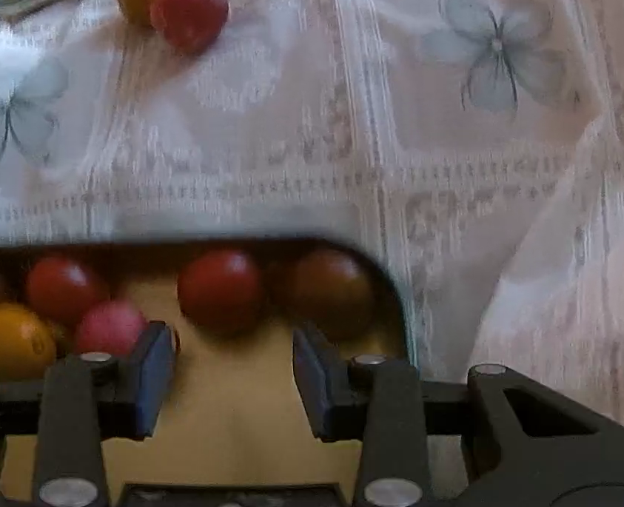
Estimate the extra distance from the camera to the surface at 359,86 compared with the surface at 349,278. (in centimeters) 4.7 centimetres
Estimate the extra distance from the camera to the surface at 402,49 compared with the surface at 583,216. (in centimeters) 4.2 centimetres
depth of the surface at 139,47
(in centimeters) 27.7 centimetres
